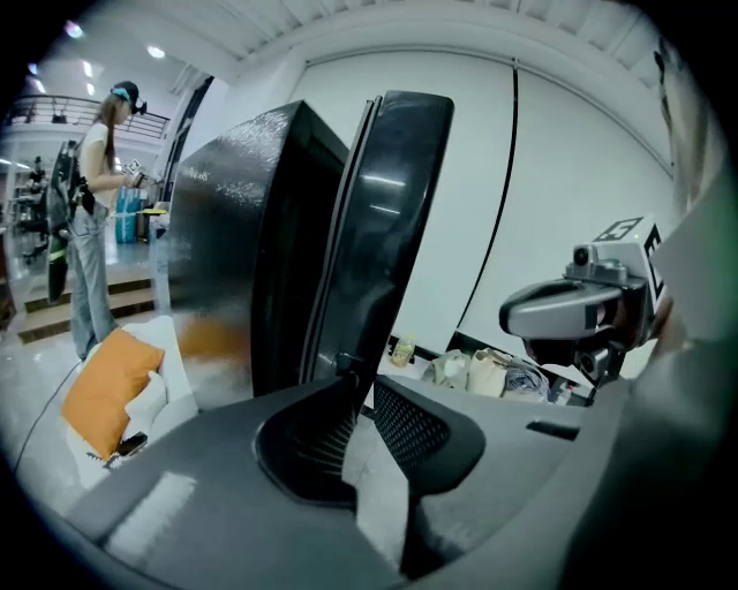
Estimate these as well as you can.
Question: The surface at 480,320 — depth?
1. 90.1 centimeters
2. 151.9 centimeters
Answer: 1

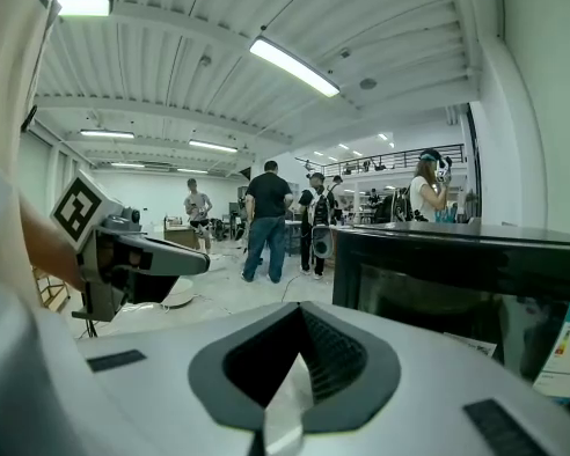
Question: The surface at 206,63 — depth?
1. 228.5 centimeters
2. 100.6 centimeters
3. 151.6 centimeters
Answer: 3

